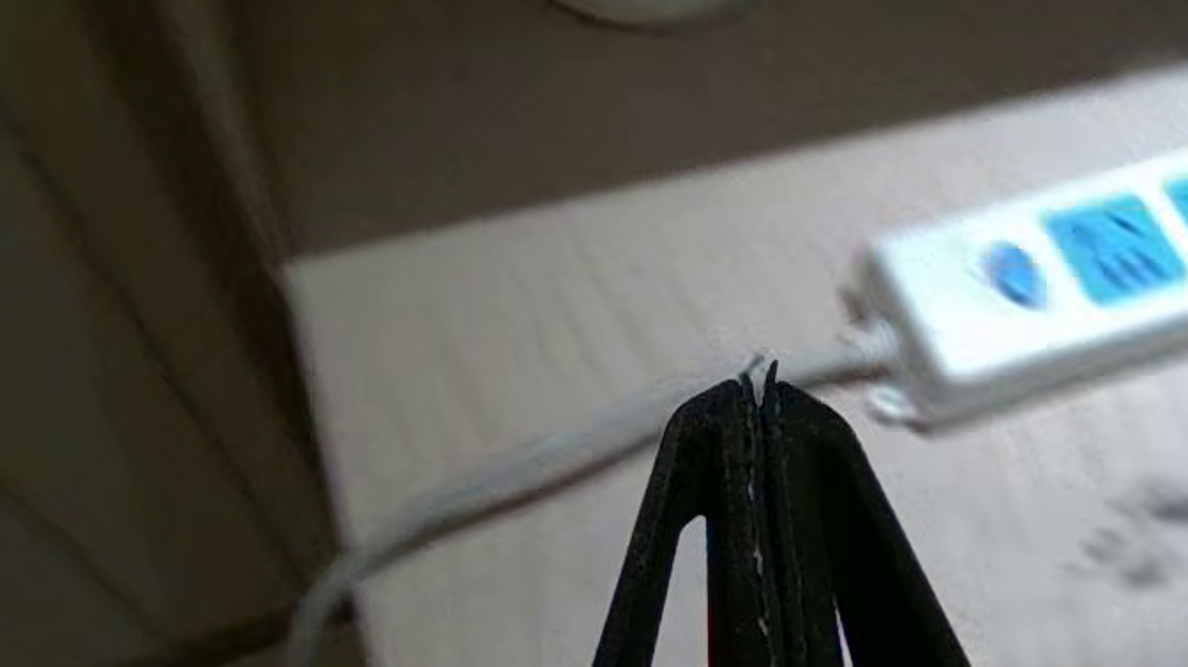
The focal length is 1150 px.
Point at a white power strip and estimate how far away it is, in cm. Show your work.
Pixel: (1054, 284)
Edges: (1105, 176), (1162, 352)
Span in the image = sqrt((1162 - 1105)^2 + (352 - 176)^2) = 185 px
Physical span ≈ 5.7 cm
Distance from the camera = focal length * physical span / span in the image = 1150 * 5.7 / 185 = 35.4 cm
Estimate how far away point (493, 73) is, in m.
0.393
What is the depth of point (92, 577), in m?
0.756
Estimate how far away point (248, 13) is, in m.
0.396
